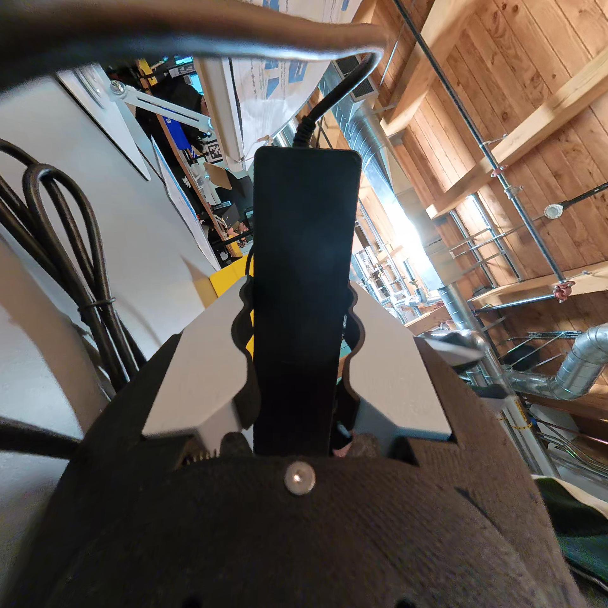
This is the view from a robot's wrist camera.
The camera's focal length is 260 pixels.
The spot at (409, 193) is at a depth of 2876 millimetres.
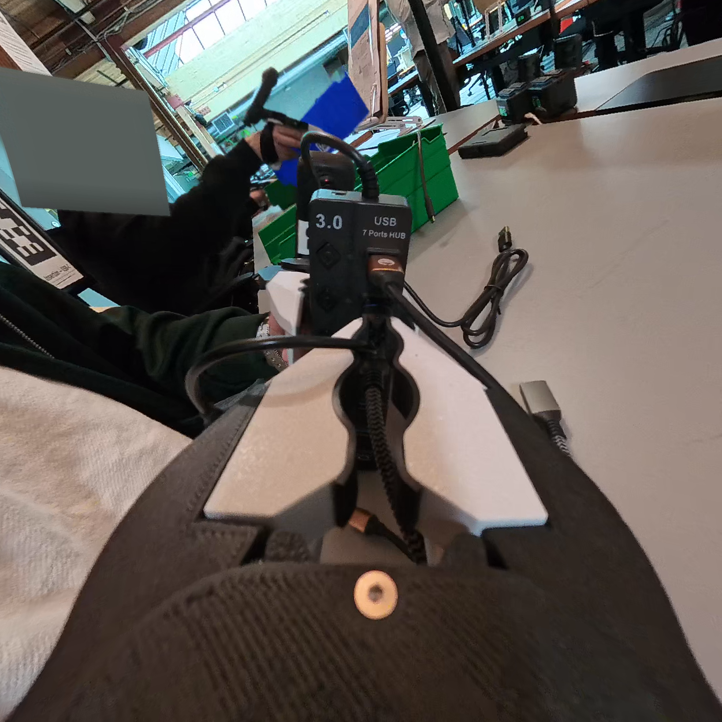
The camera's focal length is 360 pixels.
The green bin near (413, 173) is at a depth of 477 millimetres.
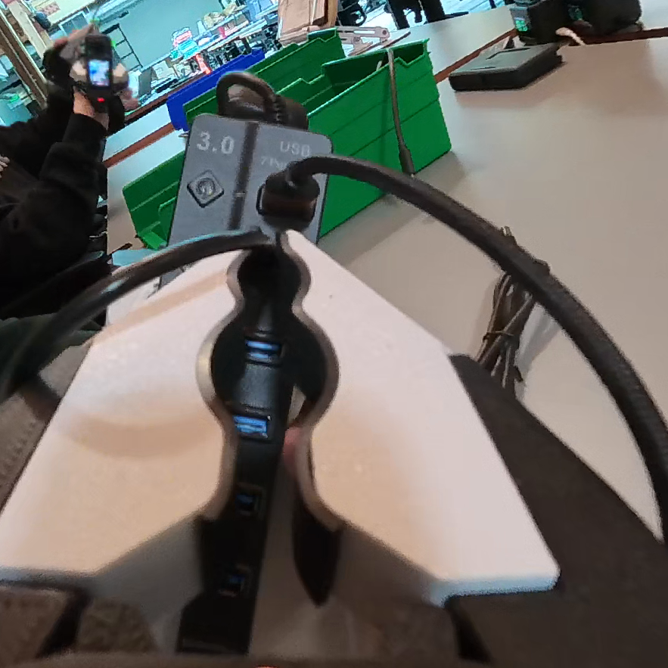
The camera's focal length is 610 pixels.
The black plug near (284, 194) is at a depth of 151 millimetres.
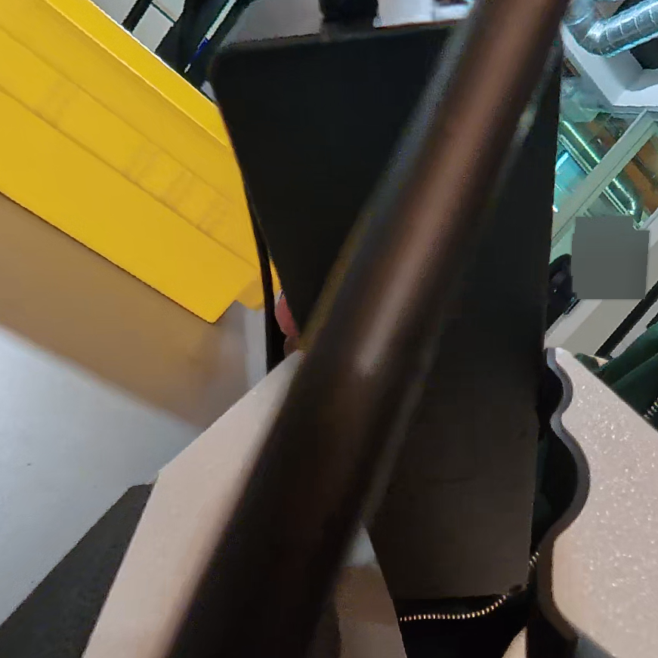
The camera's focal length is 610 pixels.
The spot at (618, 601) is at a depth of 65 millimetres.
